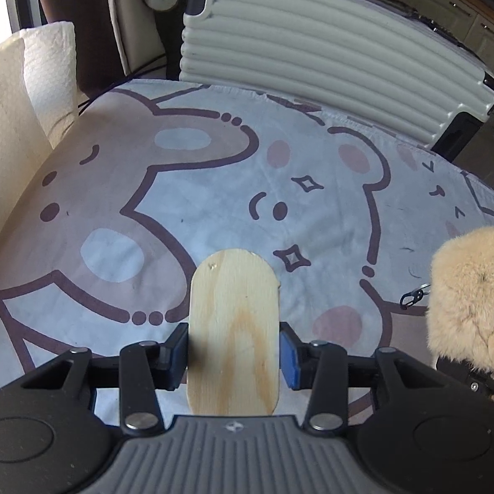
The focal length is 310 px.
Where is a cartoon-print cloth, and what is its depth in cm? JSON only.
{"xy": [165, 175], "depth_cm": 31.8}
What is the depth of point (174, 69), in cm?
43.1
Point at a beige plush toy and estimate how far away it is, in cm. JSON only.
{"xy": [486, 317], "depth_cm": 12.1}
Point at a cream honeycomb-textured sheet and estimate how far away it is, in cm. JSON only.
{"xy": [21, 111], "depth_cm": 26.5}
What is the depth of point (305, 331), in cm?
25.6
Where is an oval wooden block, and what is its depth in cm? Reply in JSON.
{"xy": [233, 322], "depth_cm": 14.0}
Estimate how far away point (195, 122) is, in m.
0.363
